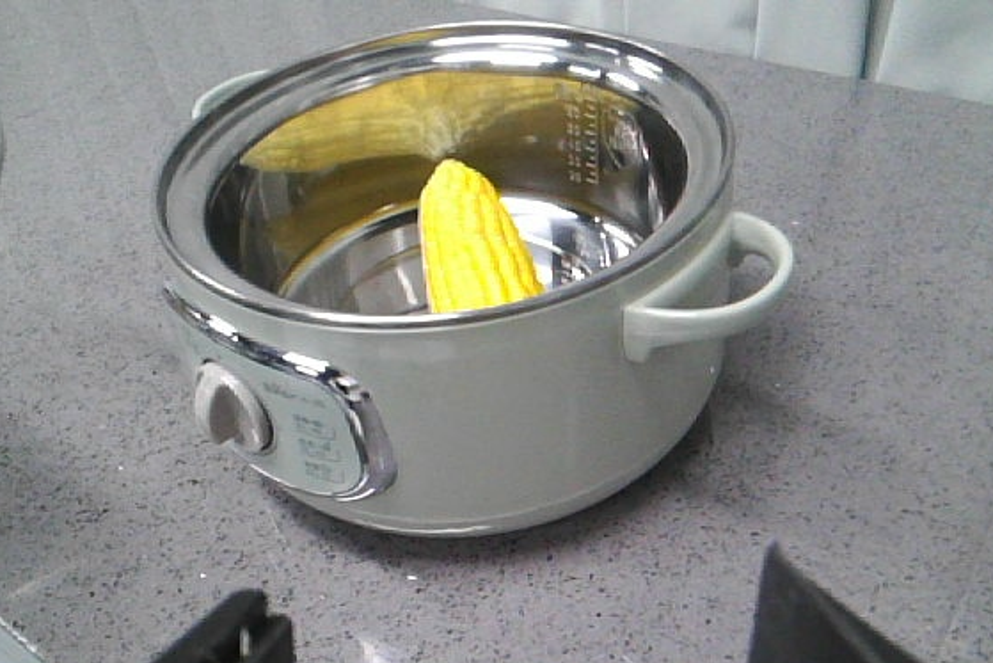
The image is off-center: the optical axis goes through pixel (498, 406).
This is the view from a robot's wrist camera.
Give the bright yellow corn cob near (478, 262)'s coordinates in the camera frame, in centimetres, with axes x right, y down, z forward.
(-0.9, -6.1, 37.2)

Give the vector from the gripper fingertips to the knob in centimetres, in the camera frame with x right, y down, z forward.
(-10.4, -2.9, 21.4)

